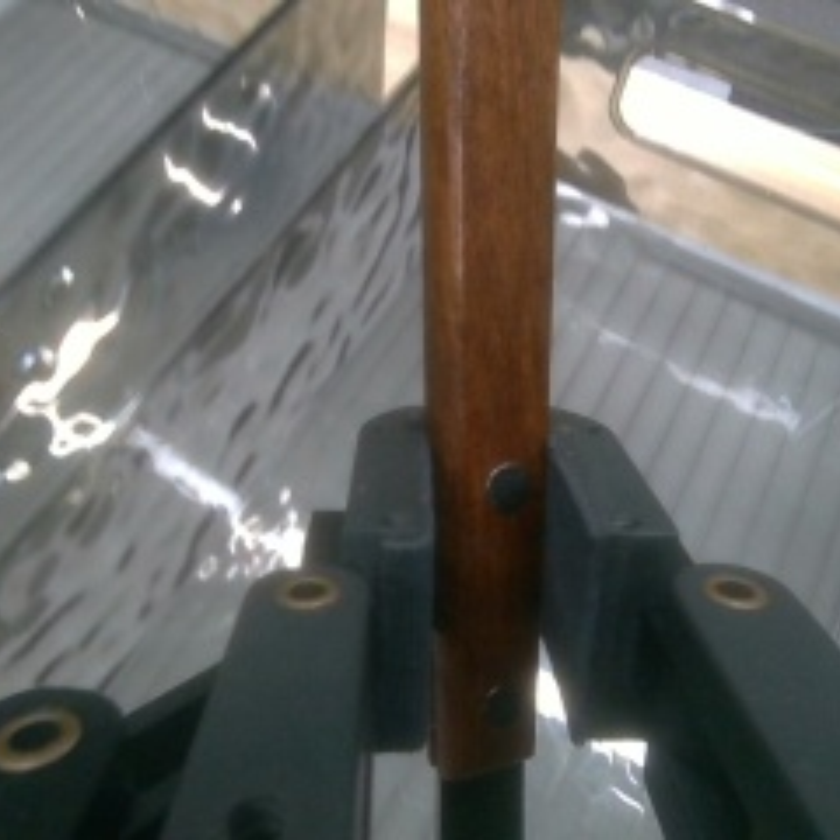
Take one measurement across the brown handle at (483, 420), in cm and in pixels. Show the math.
Real size ≈ 1.3 cm
Endpoints: (428, 420), (547, 420)
Apparent size = 547 - 428 = 119 px
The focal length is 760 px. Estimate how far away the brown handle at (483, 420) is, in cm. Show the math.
Distance = focal length · real size / apparent size = 760 · 1.3 / 119 = 8.3 cm
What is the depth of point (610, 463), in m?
0.081
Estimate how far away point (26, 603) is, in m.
0.187
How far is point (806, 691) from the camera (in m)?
0.055
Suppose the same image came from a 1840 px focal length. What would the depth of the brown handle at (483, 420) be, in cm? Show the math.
Distance = focal length · real size / apparent size = 1840 · 1.3 / 119 = 20.1 cm
